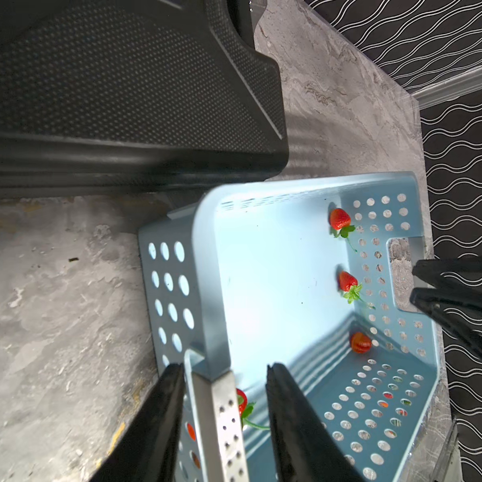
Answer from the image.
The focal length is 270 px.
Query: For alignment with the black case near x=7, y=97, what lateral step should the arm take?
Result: Best guess: 6.5 centimeters left.
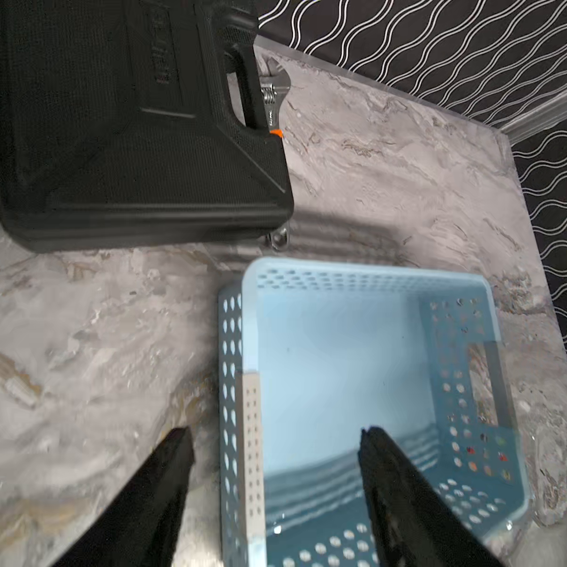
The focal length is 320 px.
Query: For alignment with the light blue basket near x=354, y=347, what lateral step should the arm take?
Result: Best guess: 7.7 centimeters right.
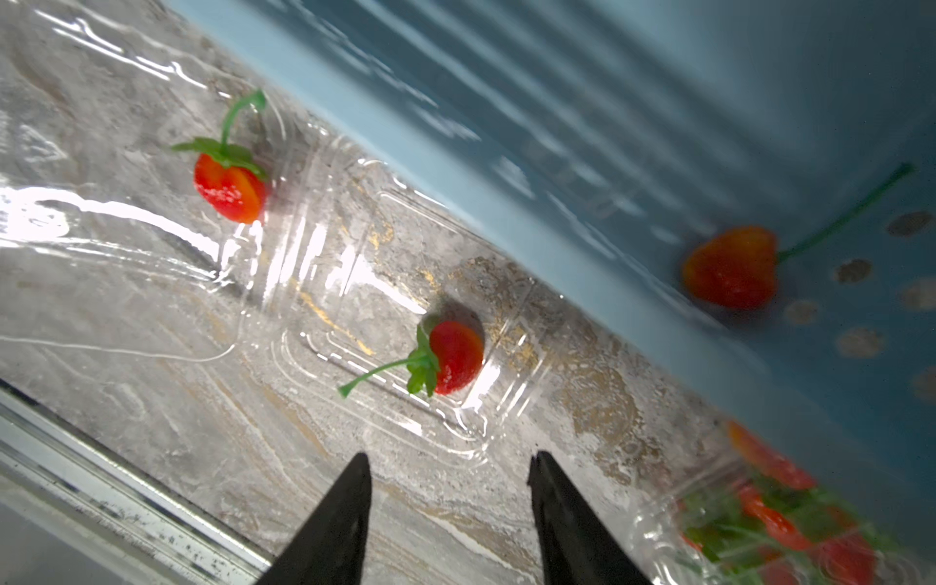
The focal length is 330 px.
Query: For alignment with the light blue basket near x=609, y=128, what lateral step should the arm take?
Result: Best guess: 5.0 centimeters right.
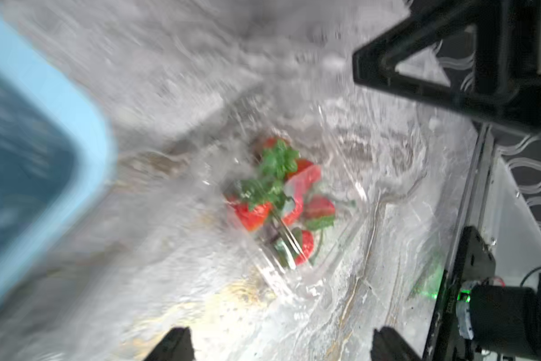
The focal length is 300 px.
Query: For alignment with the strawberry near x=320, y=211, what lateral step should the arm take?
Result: Best guess: 2.6 centimeters right.
